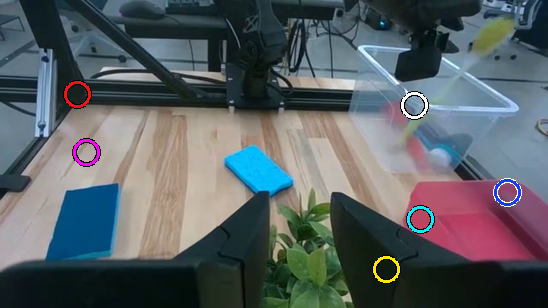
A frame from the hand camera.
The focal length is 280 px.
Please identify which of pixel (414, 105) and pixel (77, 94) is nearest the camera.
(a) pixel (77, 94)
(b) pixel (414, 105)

b

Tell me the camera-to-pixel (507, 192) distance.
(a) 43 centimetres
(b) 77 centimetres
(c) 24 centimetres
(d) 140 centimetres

a

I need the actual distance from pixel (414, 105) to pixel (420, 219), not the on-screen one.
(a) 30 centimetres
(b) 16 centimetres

b

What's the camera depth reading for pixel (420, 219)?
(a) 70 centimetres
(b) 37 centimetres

b

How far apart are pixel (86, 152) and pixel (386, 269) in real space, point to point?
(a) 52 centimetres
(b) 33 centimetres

a

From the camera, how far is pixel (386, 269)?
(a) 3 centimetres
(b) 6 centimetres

b

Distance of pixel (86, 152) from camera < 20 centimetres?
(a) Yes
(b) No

b

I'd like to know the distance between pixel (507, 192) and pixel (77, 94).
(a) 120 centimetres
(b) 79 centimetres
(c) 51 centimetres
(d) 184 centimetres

b

